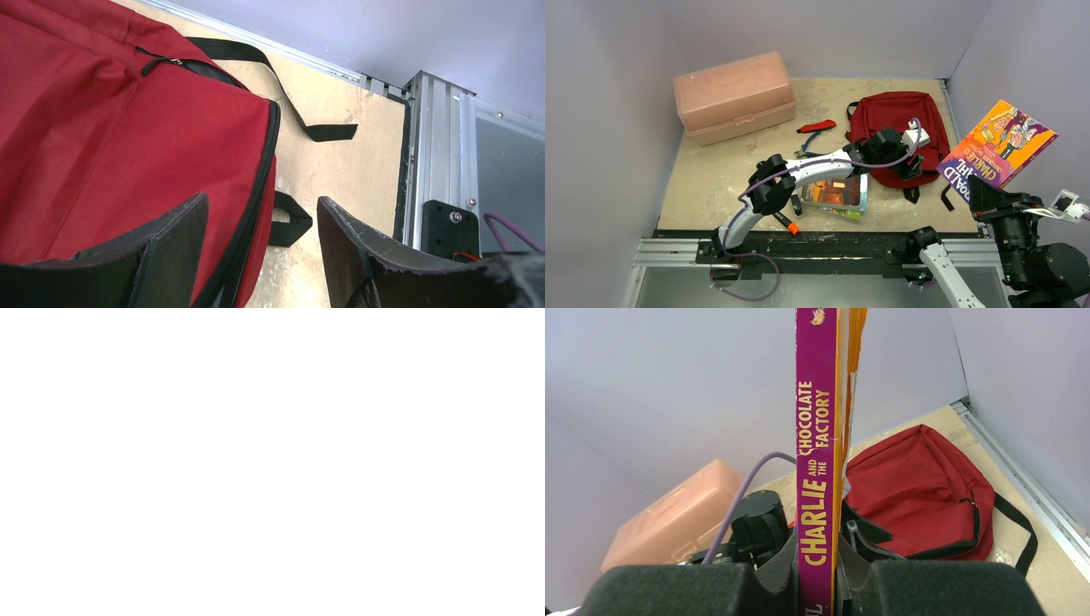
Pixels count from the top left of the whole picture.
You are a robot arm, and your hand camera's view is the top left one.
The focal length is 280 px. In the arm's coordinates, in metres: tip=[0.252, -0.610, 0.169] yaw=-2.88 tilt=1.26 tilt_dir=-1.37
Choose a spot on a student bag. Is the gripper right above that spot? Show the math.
Student bag: pixel (97, 128)
Going straight down, the gripper lands at: (253, 215)
Error right in the picture ≈ -0.144 m
Error up in the picture ≈ 0.092 m
Picture right, in the arm's axes = (cos(yaw), sin(yaw)) = (cos(-2.88), sin(-2.88)) = (-0.966, -0.259)
Picture up, in the arm's axes = (-sin(yaw), cos(yaw)) = (0.259, -0.966)
Move = error right × picture right + error up × picture up = -0.144 × (-0.966, -0.259) + 0.092 × (0.259, -0.966) = (0.163, -0.052) m
Target = tip + move = (0.252, -0.610) + (0.163, -0.052) = (0.415, -0.662) m
Distance to move = √(0.163² + (-0.052)²) = 0.171 m
Lined up (within 0.02 m)? 0.171 ≥ 0.02, so no
